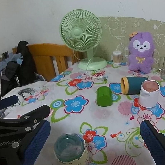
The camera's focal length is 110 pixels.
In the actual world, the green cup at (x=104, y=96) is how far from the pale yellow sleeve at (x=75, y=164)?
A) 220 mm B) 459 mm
A

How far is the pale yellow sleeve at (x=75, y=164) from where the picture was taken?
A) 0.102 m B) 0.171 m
B

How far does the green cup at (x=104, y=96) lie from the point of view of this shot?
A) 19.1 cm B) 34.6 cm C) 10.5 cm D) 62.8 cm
B

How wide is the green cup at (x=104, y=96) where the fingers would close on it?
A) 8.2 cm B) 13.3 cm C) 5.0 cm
C

